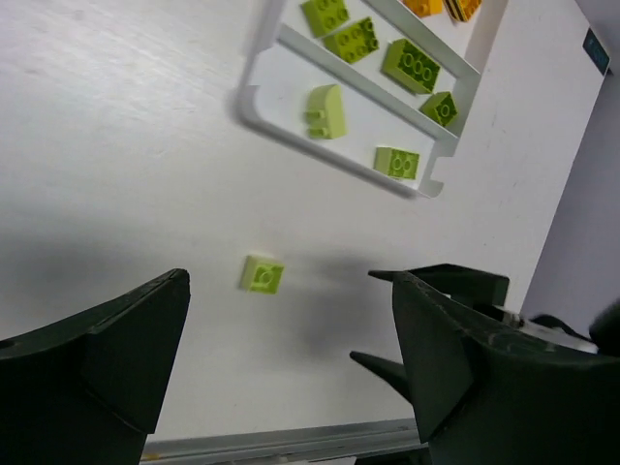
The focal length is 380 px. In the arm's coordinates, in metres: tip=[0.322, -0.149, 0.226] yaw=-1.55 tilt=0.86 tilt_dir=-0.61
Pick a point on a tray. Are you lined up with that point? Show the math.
Tray: at (254, 107)
Going straight down, the gripper lands at: (155, 209)
Error right in the picture ≈ 0.077 m
Error up in the picture ≈ 0.083 m
Picture right, in the arm's axes = (cos(yaw), sin(yaw)) = (cos(-1.55), sin(-1.55)) = (0.021, -1.000)
Picture up, in the arm's axes = (-sin(yaw), cos(yaw)) = (1.000, 0.021)
Move = error right · picture right + error up · picture up = 0.077 · (0.021, -1.000) + 0.083 · (1.000, 0.021) = (0.085, -0.075) m
Goal = tip + move = (0.322, -0.149) + (0.085, -0.075) = (0.407, -0.224) m
Distance to move = √(0.085² + (-0.075)²) = 0.113 m
Lined up (within 0.02 m)? 0.113 ≥ 0.02, so no
